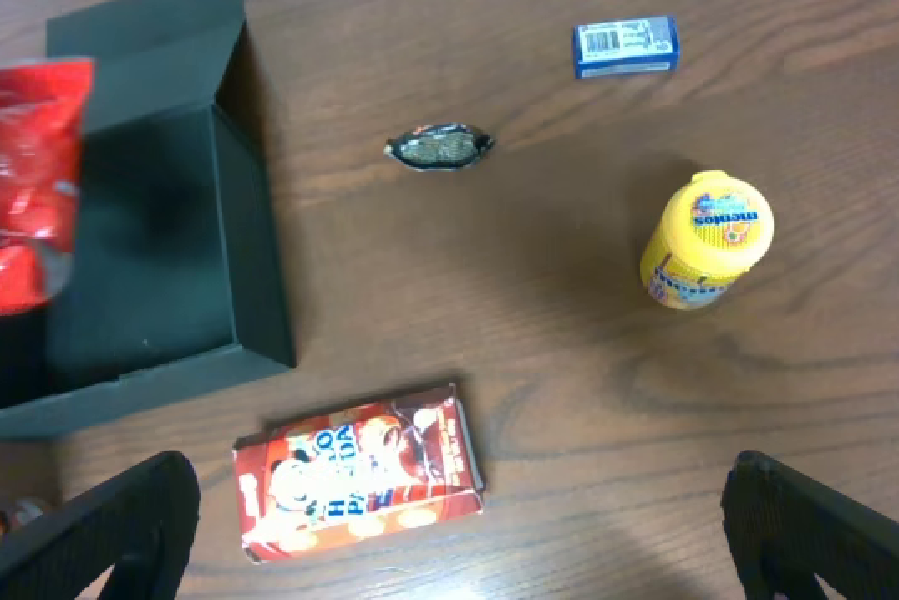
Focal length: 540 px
When the red snack bag @ <4, 112> and the yellow bottle @ <709, 243> are compared by distance to the fingertips, the closer is the yellow bottle.
